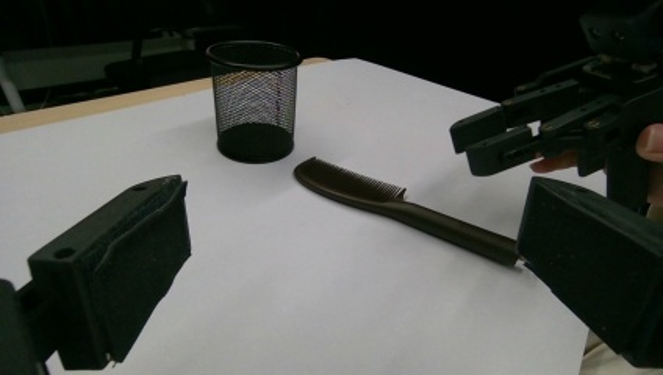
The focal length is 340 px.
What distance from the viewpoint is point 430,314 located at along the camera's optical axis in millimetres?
219

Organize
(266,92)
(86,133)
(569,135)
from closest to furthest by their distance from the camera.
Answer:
1. (569,135)
2. (266,92)
3. (86,133)

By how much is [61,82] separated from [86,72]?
9.9cm

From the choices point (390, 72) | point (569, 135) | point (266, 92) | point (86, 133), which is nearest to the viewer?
point (569, 135)

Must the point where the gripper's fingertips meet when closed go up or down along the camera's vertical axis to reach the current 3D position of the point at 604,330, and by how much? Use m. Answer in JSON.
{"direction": "down", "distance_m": 0.027}

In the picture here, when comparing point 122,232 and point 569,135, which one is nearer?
point 122,232

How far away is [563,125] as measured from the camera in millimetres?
201

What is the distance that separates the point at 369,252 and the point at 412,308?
0.175ft

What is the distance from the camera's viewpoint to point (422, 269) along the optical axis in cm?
25.2

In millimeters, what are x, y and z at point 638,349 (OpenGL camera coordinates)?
(57, -30, -62)

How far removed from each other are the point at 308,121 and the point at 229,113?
14.1 centimetres

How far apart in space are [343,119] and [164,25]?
77.4cm

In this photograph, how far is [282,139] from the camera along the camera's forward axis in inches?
13.55

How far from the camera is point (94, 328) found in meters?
0.062

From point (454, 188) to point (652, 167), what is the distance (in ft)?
0.498

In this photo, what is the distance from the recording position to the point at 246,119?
1.038 ft

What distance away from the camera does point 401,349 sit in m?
0.198

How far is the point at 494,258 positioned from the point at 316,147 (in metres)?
0.215

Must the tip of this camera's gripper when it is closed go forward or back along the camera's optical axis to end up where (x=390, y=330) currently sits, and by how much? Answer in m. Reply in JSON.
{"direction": "forward", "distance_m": 0.096}

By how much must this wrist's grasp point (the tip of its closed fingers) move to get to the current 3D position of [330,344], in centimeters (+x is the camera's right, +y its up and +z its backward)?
(-1.0, -8.9, -8.4)

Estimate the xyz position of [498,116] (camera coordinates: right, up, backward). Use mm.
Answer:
(122, 52, -247)

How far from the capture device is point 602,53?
235mm

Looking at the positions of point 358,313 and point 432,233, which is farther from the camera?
point 432,233

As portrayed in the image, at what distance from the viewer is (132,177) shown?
0.304 metres

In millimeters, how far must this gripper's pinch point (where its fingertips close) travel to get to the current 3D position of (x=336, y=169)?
232

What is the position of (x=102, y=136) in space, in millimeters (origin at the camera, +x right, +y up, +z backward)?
(-243, 54, -357)

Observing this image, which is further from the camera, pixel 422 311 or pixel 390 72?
pixel 390 72
